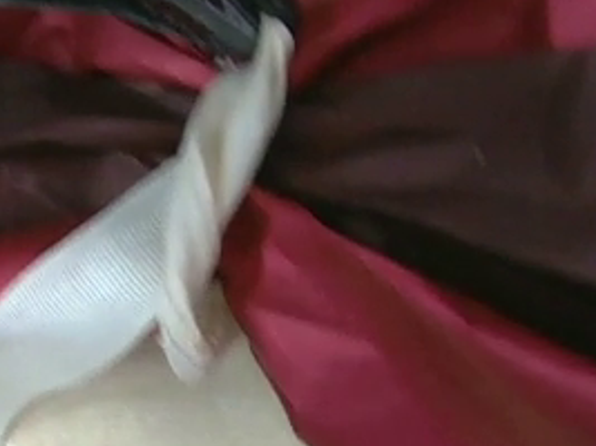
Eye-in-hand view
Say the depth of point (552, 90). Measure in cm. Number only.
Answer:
16
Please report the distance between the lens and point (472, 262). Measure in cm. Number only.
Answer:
16
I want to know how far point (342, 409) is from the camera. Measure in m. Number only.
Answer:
0.17
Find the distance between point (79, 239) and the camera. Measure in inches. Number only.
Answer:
7
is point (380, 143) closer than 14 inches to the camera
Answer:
Yes
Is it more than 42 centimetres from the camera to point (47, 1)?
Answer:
No
